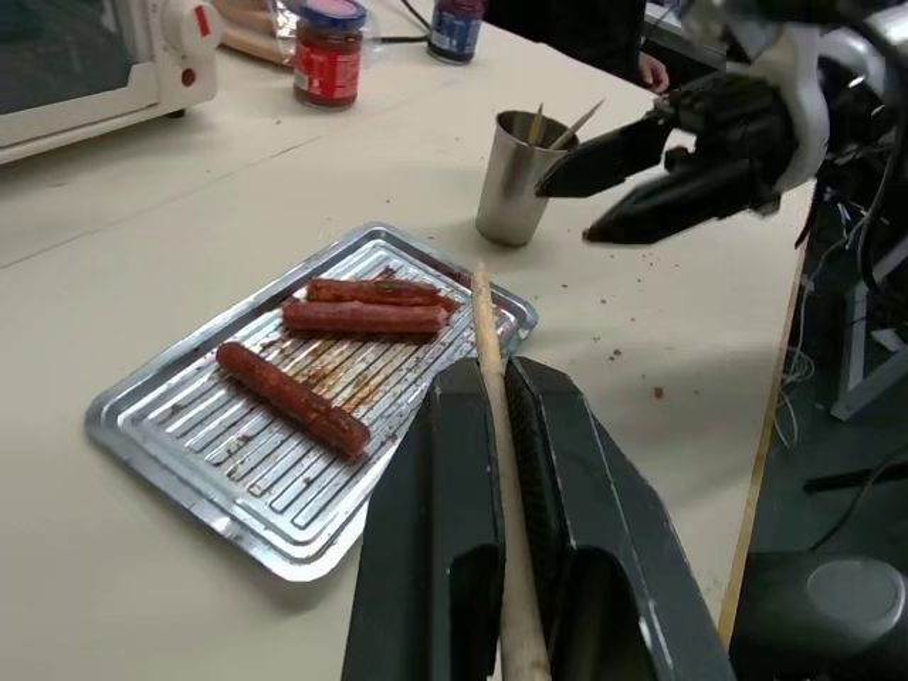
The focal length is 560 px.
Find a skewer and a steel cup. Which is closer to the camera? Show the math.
Skewer: at (485, 318), depth ≈ 12.6 cm
Steel cup: at (515, 178), depth ≈ 39.4 cm
Compare the depths: 12.6 < 39.4
Closer: skewer
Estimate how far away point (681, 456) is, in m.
0.323
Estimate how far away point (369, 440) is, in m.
0.268
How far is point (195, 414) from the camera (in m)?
0.263
